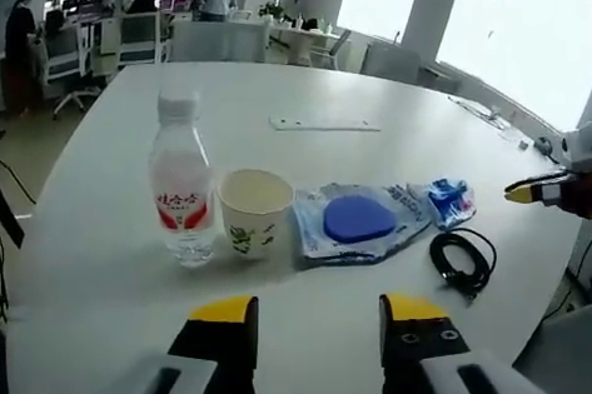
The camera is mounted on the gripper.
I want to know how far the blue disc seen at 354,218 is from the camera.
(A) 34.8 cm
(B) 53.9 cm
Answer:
(A)
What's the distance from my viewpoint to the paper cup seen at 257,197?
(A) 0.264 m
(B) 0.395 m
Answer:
(A)
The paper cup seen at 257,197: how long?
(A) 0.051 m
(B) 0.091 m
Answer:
(B)
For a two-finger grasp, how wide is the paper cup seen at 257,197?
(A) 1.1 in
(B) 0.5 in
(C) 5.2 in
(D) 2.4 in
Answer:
(D)
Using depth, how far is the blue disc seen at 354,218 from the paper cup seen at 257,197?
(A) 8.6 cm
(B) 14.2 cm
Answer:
(B)
